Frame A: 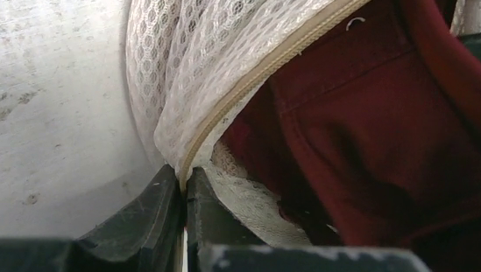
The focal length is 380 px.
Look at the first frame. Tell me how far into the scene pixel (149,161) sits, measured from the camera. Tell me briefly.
That's 15.4 centimeters.
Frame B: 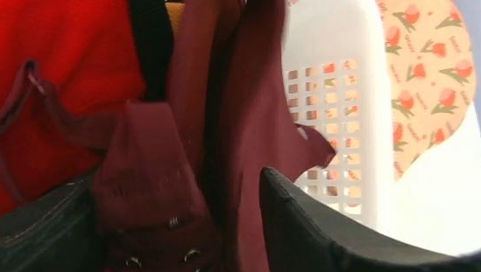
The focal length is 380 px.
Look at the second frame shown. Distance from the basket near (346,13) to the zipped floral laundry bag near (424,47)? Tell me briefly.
Best guess: 24.8 centimeters.
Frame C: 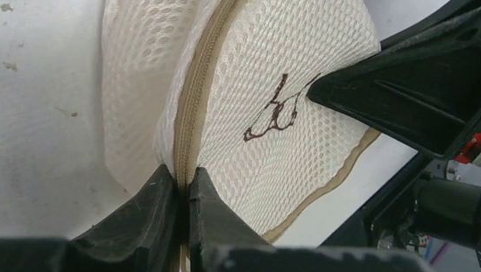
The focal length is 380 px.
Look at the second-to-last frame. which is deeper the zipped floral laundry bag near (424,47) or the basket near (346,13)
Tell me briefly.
I'd go with the zipped floral laundry bag.
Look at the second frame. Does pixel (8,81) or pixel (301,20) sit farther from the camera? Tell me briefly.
Pixel (301,20), I'd say.
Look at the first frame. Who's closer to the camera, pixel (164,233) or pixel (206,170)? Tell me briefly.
It looks like pixel (164,233) is nearer.
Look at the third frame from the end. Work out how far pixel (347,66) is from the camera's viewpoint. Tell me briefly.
14.0 centimeters.
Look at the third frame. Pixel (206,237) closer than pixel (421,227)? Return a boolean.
true
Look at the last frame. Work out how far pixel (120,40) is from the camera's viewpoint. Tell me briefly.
About 16.1 centimeters.
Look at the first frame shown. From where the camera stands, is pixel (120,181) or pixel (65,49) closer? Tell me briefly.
Pixel (65,49) is in front.
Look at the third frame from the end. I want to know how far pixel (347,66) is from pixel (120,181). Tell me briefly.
About 9.6 centimeters.
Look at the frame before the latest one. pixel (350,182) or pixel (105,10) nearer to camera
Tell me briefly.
Pixel (105,10) is nearer the lens.
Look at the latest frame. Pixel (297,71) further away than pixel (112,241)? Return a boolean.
true
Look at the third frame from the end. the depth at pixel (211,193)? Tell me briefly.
Maybe 11.2 centimeters.
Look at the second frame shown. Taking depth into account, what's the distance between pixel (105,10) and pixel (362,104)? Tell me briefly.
I get 16.7 centimeters.
